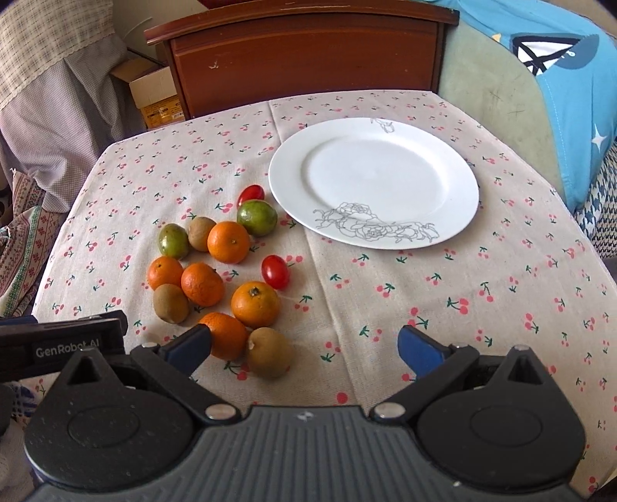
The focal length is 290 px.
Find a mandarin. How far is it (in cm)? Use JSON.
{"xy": [228, 334], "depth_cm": 15.7}
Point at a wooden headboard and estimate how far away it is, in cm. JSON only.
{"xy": [309, 54], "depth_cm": 36.0}
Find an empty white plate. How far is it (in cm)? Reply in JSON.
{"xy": [455, 185], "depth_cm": 24.3}
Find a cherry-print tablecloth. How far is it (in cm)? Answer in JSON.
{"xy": [463, 270], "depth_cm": 19.9}
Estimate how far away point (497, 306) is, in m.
0.177
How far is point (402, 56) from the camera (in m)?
0.367
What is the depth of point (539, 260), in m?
0.194
